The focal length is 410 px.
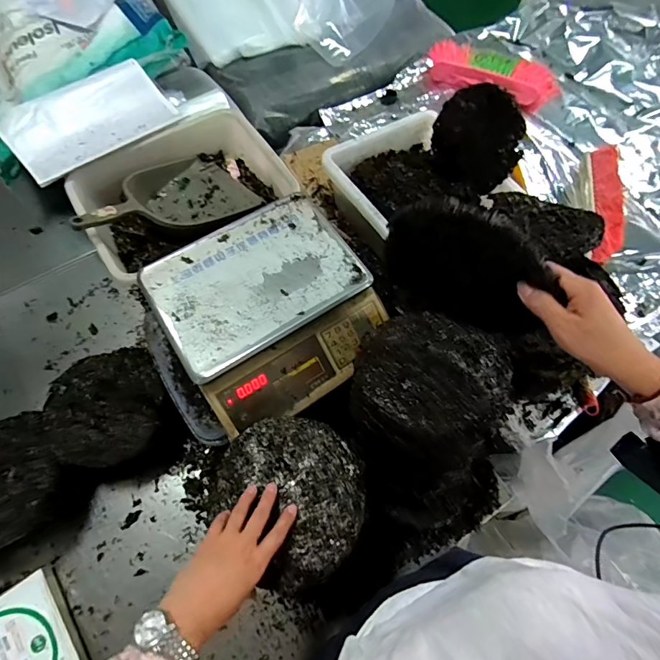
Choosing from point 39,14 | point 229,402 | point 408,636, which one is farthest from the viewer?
point 39,14

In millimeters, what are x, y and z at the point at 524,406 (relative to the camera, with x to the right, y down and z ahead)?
(328, 129, 695)

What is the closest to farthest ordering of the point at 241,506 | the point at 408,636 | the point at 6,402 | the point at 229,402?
the point at 408,636 < the point at 241,506 < the point at 229,402 < the point at 6,402

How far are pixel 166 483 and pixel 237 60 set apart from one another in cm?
113.4

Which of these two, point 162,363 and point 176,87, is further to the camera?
point 176,87

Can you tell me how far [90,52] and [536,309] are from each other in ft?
3.961

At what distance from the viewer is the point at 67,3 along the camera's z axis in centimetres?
111.2

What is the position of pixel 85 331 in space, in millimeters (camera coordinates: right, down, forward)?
(-566, 2, 953)

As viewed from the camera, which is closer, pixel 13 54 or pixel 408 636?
pixel 408 636

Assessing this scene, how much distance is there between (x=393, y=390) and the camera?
0.552 m

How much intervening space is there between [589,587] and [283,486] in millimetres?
362

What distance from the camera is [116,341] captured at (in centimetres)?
93.8

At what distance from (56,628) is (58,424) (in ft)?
1.080

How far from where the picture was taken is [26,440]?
75.0 cm

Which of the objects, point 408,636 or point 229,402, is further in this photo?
point 229,402

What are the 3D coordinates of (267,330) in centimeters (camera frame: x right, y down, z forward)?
(-9.7, 0.1, 63.7)

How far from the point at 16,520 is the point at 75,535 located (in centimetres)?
11.9

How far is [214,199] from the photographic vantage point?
2.943 feet

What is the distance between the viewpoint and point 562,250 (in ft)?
1.890

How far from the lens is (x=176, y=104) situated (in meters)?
0.979

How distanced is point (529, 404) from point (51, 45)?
4.590 feet

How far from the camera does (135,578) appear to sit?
74.9 cm

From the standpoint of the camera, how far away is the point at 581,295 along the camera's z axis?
0.381 metres
